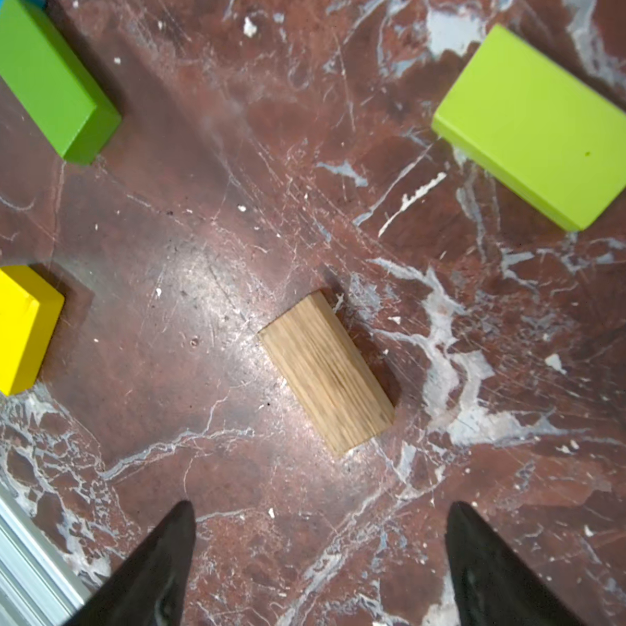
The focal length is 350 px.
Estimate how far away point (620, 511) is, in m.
0.138
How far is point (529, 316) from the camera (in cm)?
13.4
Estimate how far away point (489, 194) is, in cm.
13.1
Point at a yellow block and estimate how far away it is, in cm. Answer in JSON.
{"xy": [26, 303], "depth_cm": 17.7}
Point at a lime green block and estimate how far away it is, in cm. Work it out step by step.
Pixel: (530, 122)
Edge pixels: (461, 75), (621, 190)
Apparent size = √((621 − 461)² + (190 − 75)²) = 197 px
Actual size ≈ 6.0 cm
Distance from the camera = focal length × actual size ÷ apparent size = 350 × 6.0 ÷ 197 = 10.7 cm
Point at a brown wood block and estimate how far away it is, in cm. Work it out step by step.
Pixel: (308, 344)
Edge pixels: (287, 311), (369, 438)
Apparent size = √((369 − 287)² + (438 − 311)²) = 151 px
Actual size ≈ 5.9 cm
Distance from the camera = focal length × actual size ÷ apparent size = 350 × 5.9 ÷ 151 = 13.7 cm
